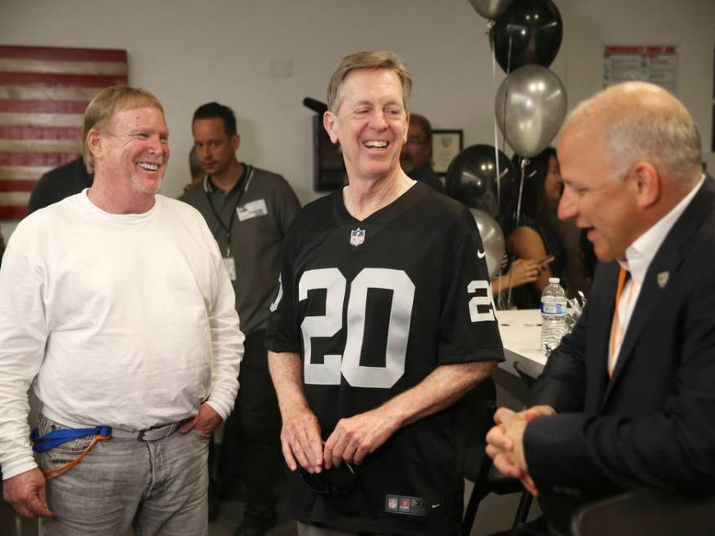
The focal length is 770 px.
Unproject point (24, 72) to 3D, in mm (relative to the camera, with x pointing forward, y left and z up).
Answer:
(4660, 2004, 1175)

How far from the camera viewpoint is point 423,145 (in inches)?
169

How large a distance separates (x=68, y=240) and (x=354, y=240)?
696 mm

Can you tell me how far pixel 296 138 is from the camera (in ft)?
16.7

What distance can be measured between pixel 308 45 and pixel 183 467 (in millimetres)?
3667

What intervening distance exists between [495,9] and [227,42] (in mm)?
1911

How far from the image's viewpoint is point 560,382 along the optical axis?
4.79 feet

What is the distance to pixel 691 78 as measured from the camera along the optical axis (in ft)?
18.4

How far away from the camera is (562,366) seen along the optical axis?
1.50m

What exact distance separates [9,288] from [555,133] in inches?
107

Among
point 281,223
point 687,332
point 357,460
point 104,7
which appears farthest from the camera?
point 104,7

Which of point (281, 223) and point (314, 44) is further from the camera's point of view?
point (314, 44)

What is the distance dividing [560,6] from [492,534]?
12.8ft

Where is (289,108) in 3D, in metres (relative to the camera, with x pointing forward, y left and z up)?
(5.06, 0.45, 1.04)

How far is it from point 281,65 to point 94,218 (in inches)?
131

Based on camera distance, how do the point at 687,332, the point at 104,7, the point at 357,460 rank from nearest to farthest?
1. the point at 687,332
2. the point at 357,460
3. the point at 104,7

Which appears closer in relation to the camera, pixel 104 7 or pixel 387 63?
pixel 387 63

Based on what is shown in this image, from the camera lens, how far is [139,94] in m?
1.98

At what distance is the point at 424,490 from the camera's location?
1.67 meters

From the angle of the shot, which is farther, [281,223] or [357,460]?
[281,223]

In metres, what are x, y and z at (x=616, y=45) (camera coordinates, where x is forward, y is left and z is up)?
(5.54, -1.87, 1.61)

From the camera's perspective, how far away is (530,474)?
1204 mm

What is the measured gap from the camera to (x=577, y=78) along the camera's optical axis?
5.50 m
